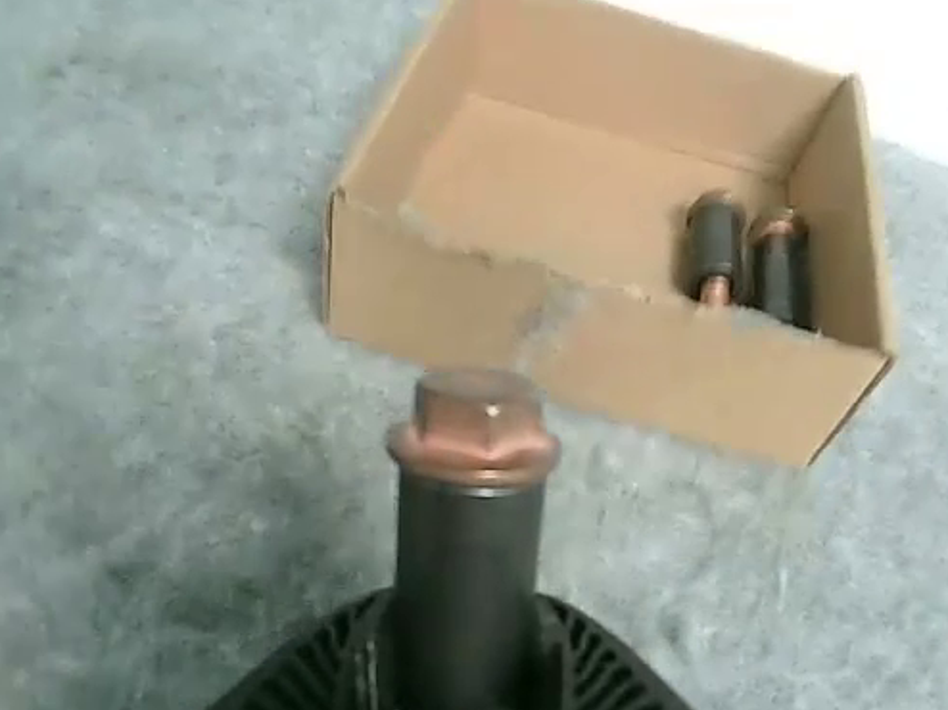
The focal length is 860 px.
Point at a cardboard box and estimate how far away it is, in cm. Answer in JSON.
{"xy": [521, 179], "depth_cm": 31.8}
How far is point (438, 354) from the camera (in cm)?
25.0
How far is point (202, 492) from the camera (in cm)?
21.7
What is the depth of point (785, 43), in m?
0.392
